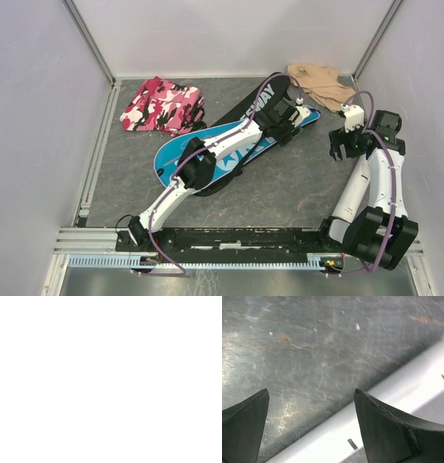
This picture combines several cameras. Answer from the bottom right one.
Prompt: From the camera, how far is the white tube seen at (401, 396)? No need to be exact. Answer in a sentence.
Response: The camera is 25 centimeters from the white tube seen at (401, 396).

